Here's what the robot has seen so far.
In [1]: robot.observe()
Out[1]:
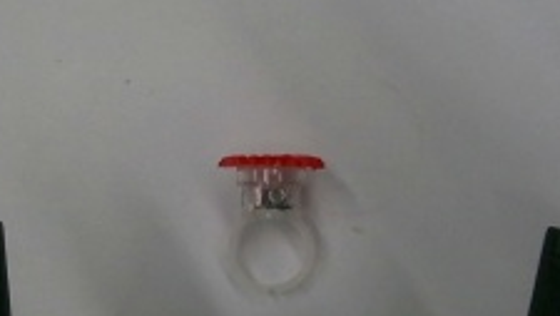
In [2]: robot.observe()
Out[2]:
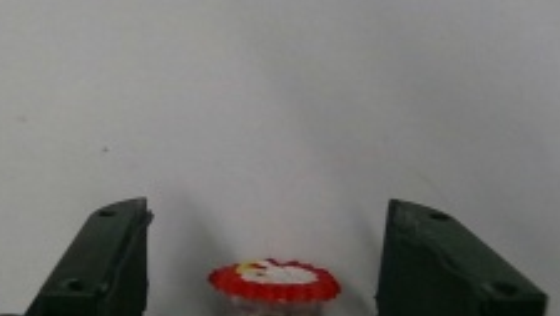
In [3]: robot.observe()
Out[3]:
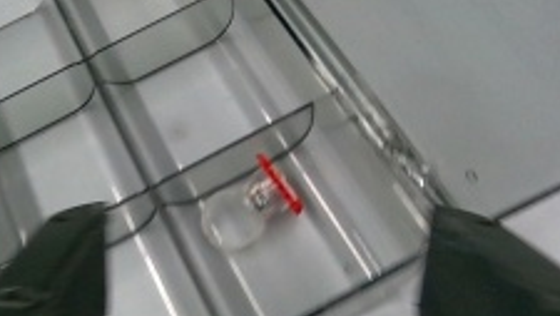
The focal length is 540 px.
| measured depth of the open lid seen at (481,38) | 21.8 centimetres |
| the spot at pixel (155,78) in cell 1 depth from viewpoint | 14.8 centimetres |
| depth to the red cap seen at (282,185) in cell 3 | 18.0 centimetres |
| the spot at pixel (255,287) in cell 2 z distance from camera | 9.4 centimetres |
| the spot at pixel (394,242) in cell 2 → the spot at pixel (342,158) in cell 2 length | 3.5 centimetres |
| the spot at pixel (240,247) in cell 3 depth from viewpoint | 18.6 centimetres |
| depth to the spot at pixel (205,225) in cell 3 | 18.9 centimetres |
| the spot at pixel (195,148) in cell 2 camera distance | 12.1 centimetres |
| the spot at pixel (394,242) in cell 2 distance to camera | 8.8 centimetres |
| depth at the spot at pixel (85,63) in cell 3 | 19.6 centimetres |
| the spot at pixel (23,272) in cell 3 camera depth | 7.0 centimetres |
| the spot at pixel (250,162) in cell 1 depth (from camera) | 12.8 centimetres |
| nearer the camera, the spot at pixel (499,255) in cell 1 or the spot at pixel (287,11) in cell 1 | The spot at pixel (499,255) in cell 1 |
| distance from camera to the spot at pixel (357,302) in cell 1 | 12.6 centimetres |
